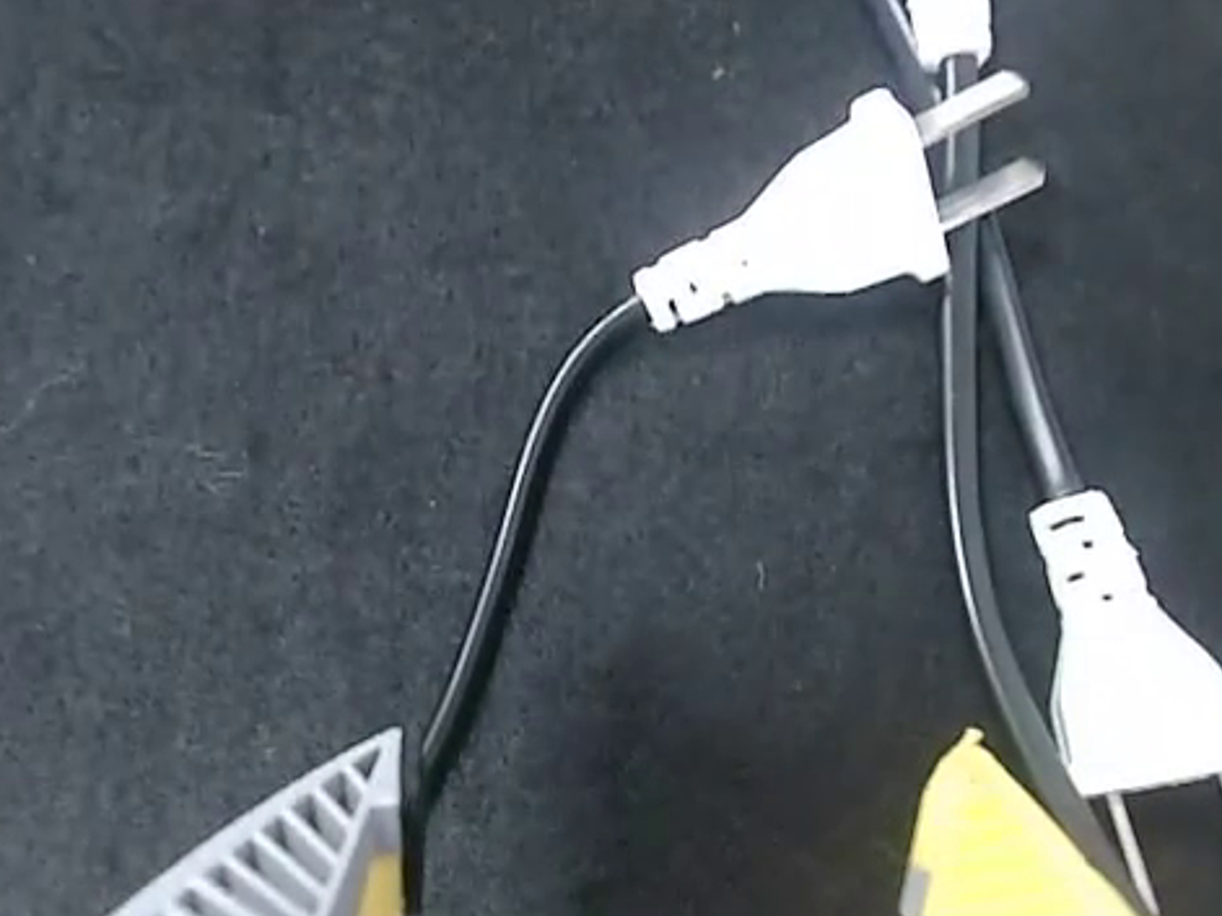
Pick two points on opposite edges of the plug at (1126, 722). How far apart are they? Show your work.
Real span ≈ 2.1 cm
Endpoints: (1066, 759), (1219, 667)
Span in pixels = √((1219 - 1066)² + (759 - 667)²) = 179 px
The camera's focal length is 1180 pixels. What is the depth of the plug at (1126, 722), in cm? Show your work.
Distance from the camera = focal length · real span / span in pixels = 1180 · 2.1 / 179 = 13.8 cm
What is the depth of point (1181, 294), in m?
0.16
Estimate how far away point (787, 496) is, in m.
0.16
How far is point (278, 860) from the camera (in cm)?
10.4
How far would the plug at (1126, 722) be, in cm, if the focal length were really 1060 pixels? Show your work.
Distance from the camera = focal length · real span / span in pixels = 1060 · 2.1 / 179 = 12.4 cm
